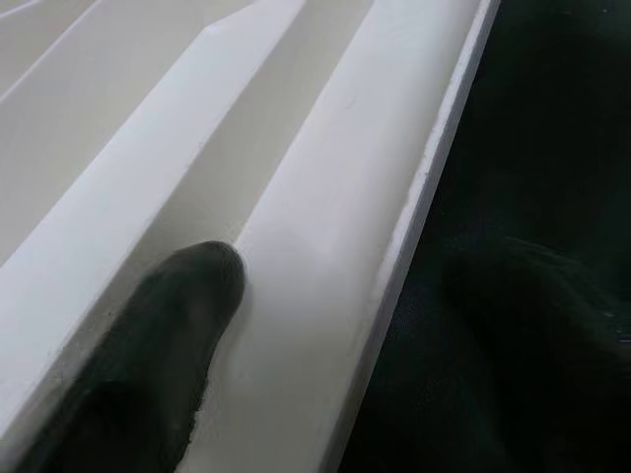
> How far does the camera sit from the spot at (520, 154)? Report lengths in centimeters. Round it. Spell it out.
Twelve centimetres
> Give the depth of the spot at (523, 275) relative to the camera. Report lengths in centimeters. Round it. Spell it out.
Seven centimetres
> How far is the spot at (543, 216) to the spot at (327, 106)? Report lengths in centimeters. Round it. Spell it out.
Nine centimetres
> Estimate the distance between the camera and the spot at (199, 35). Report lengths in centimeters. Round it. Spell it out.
Nineteen centimetres
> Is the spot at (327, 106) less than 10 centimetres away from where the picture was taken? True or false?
False
